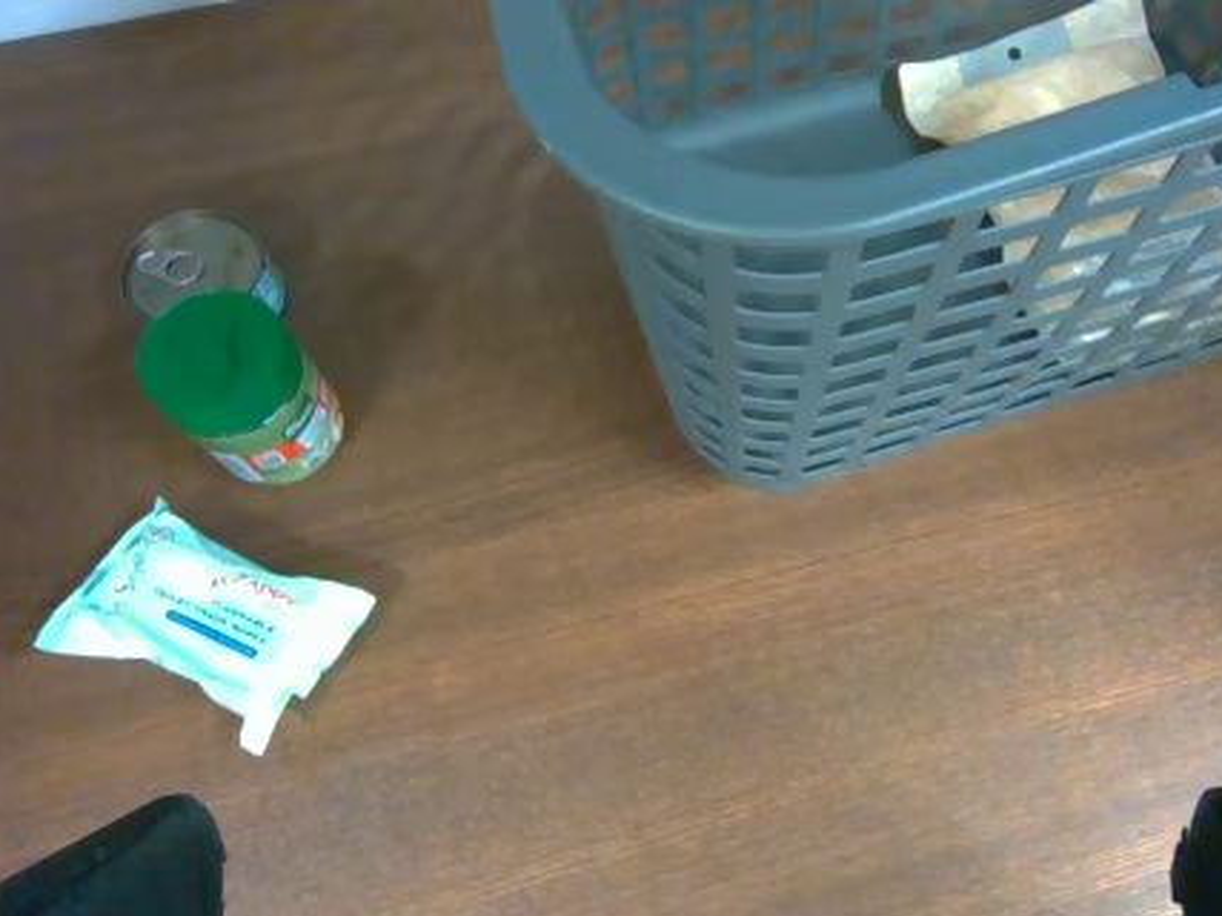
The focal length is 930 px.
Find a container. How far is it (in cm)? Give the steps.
Position in the image: (230, 376)
Edge pixels: (195, 436), (292, 338)
Apparent size = sqrt((292 - 195)^2 + (436 - 338)^2) = 138 px
Real size: about 6.1 cm
Distance = focal length * real size / apparent size = 930 * 6.1 / 138 = 41.1 cm
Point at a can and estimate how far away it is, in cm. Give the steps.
Position in the image: (198, 256)
Edge pixels: (126, 264), (269, 261)
Apparent size = sqrt((269 - 126)^2 + (264 - 261)^2) = 143 px
Real size: about 7.4 cm
Distance = focal length * real size / apparent size = 930 * 7.4 / 143 = 48.1 cm
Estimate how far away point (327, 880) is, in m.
0.41
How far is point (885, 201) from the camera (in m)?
0.21
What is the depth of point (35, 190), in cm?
55.5
